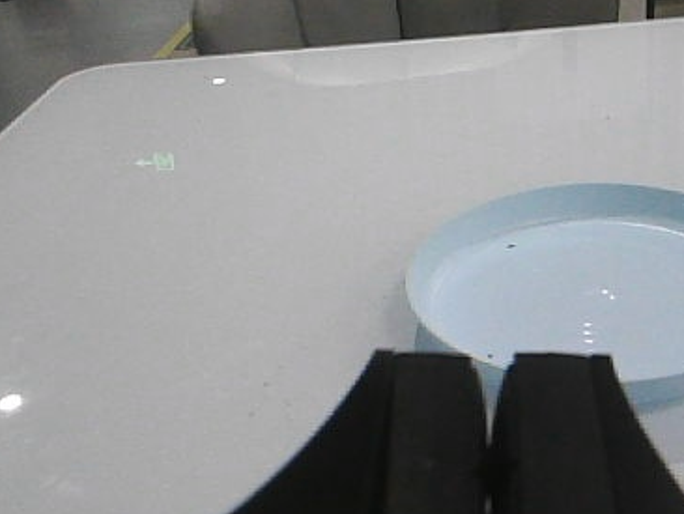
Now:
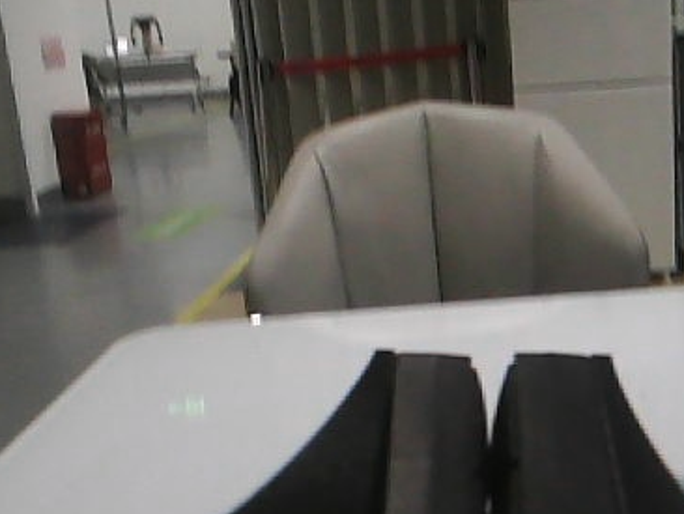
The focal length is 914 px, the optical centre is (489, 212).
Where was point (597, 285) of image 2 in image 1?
[563, 23]
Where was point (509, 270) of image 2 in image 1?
[472, 9]
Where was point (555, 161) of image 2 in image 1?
out of view
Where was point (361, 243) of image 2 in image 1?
out of view
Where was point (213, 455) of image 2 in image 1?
[167, 182]
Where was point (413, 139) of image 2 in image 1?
out of view
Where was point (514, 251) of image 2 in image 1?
out of view
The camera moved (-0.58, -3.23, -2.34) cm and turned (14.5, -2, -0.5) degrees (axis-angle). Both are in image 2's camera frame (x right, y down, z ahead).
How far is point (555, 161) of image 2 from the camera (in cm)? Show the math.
In image 1: out of view, so can't triangulate
Depth by eye ≈ 115.8 cm
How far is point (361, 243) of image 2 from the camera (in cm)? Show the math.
In image 1: out of view, so can't triangulate
Depth by eye ≈ 114.7 cm
